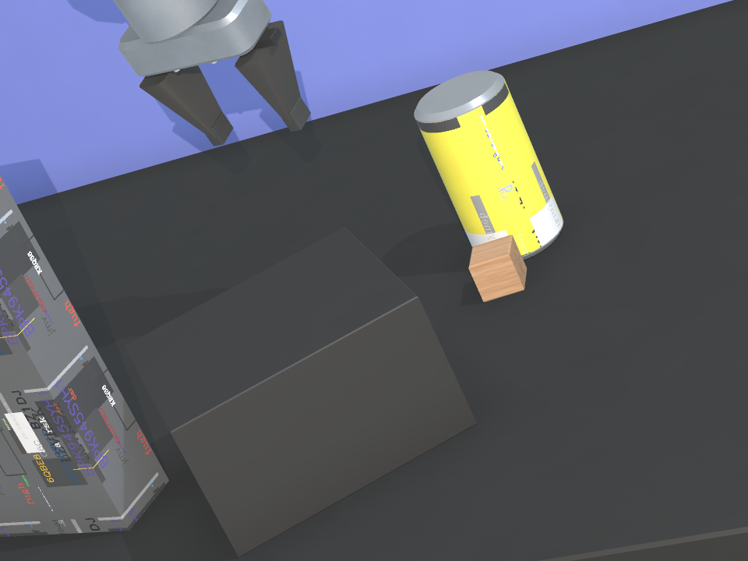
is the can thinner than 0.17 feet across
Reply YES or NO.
NO
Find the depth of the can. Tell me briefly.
Approximately 4.2 feet.
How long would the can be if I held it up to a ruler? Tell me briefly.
Maybe 0.4 feet.
